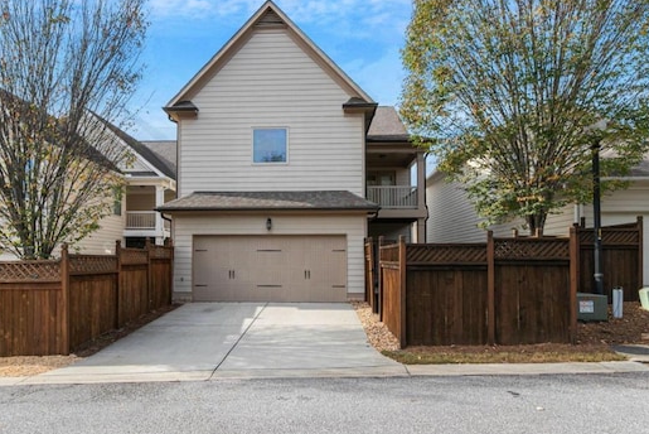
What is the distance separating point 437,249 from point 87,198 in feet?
23.4

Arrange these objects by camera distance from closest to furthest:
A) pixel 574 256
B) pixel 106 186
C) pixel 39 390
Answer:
1. pixel 39 390
2. pixel 574 256
3. pixel 106 186

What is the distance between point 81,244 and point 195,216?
7672 millimetres

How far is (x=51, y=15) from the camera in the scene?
31.7 ft

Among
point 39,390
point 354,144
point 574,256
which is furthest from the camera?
point 354,144

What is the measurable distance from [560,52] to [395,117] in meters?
10.6

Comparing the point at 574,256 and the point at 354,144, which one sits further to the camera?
the point at 354,144

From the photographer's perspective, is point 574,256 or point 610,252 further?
point 610,252

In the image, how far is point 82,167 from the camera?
34.6 ft

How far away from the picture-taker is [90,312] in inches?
381

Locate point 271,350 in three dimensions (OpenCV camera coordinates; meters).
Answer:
(-0.91, 2.28, 9.01)

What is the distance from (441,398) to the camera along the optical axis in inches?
239

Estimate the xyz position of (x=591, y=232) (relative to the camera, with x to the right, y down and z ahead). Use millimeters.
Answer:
(6238, 362, 12185)

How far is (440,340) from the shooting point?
870cm

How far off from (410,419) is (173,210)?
11.1 meters

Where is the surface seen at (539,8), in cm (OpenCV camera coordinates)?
(461, -447, 1098)

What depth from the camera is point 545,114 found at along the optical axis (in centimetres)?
1133

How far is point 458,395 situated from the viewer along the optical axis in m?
6.15

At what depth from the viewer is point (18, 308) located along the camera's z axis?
28.7 ft

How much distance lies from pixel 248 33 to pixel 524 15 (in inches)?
334

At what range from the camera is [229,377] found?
717cm

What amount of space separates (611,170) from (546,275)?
16.5 ft

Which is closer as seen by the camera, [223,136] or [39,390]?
[39,390]
